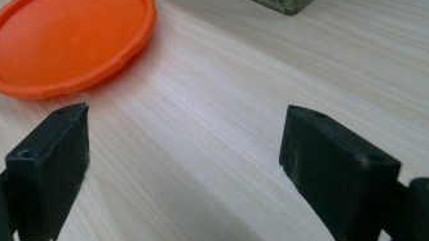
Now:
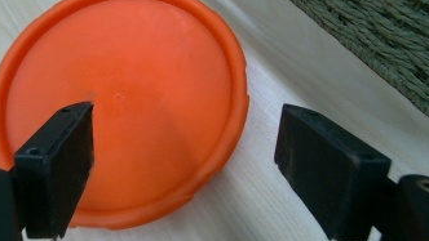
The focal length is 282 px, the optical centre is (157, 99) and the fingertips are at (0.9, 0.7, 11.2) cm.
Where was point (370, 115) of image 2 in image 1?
[238, 15]
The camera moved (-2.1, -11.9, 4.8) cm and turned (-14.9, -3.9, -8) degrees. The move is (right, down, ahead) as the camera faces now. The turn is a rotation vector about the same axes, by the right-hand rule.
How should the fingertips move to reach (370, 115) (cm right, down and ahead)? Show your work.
Match in image 1: (238, 15)
Lens distortion: small
Without the rotation = (238, 15) rotated by (14.9, 3.9, 8) degrees = (289, -61)
Parallax in y = -61 - 115 = -176 px
Pixels from centre = -61 - 99 = -160 px
Depth = (focal length * move down - pixels from centre * move ahead) / parallax = (282 * (-11.9) - (-160) * 4.8) / (-176) = (-3355.8 - (-768)) / (-176) = -2587.8 / (-176) = 14.7 cm
Right of the camera = (x - centre x) * depth / focal length = (370 - 157) * 14.7 / 282 = 11.1 cm
Down from the camera = (y - centre y) * depth / focal length = (115 - 99) * 14.7 / 282 = 0.8 cm
Offset = (right, down, depth) - fingertips = (11.1, 0.8, 14.7) - (0.9, 0.7, 11.2) = (10.2, 0.1, 3.5) cm
Between the fingers? no
